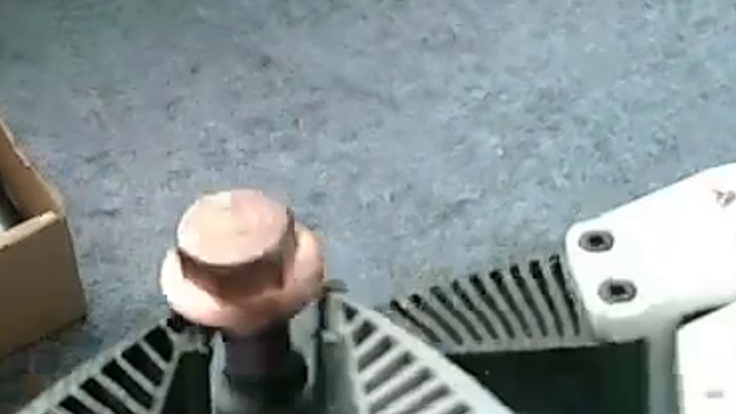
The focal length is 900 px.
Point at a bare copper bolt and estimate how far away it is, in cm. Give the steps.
Location: (243, 267)
Edges: (220, 329), (273, 200)
Apparent size = √((273 - 220)² + (329 - 200)²) = 139 px
Real size ≈ 1.8 cm
Depth = focal length · real size / apparent size = 900 · 1.8 / 139 = 11.7 cm
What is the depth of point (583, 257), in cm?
14.4
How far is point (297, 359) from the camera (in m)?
0.13
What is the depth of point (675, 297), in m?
0.13
